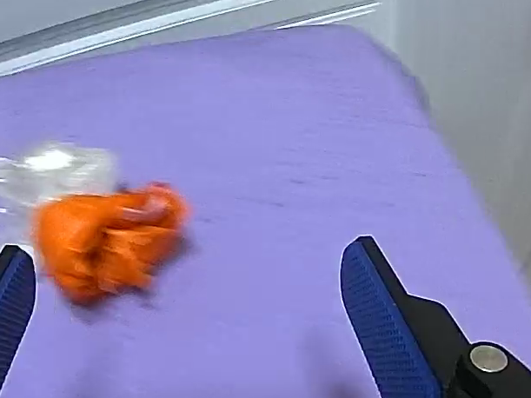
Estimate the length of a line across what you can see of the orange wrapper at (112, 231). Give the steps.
Real size: about 3.7 cm
Edge pixels: (103, 195), (126, 286)
Size in pixels = sqrt((126 - 103)^2 + (286 - 195)^2) = 94 px
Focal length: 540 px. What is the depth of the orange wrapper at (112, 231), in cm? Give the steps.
Depth = focal length * real size / size in pixels = 540 * 3.7 / 94 = 21.3 cm
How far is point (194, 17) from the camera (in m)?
0.751
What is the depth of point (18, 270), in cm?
10.5
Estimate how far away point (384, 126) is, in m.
0.266
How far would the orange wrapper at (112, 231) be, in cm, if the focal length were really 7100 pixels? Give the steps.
Depth = focal length * real size / size in pixels = 7100 * 3.7 / 94 = 279.5 cm
